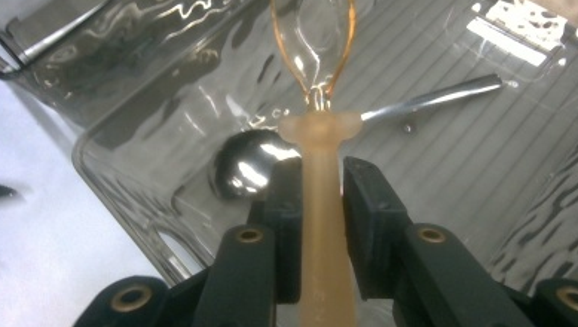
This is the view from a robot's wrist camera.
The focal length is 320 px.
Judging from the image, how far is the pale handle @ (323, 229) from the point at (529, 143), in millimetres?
161 mm

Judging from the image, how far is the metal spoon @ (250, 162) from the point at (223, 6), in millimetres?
94 mm

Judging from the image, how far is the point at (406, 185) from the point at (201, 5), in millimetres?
150 mm

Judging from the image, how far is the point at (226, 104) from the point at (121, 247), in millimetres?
100 mm

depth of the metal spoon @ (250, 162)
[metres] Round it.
0.18 m

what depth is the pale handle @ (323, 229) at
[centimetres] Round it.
8 cm

